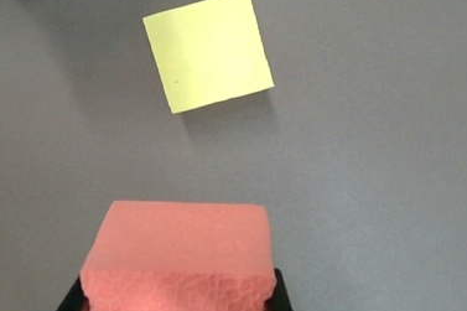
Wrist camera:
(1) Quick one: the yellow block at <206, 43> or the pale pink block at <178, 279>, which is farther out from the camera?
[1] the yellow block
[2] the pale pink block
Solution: 1
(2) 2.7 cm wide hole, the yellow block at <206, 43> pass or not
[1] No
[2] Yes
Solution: 1
